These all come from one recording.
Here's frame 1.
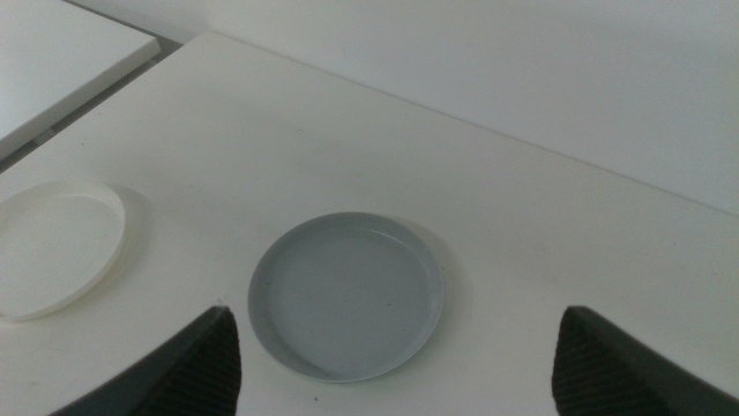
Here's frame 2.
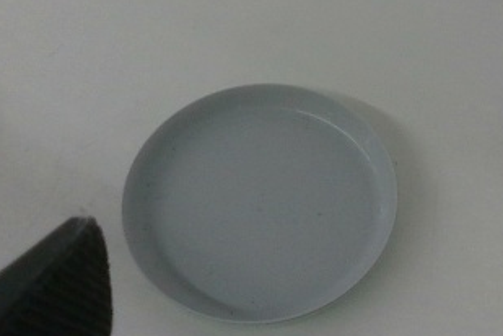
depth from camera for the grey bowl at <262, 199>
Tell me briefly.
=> About 20.3 in.
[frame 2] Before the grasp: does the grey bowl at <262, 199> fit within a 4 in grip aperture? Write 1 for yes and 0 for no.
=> 0
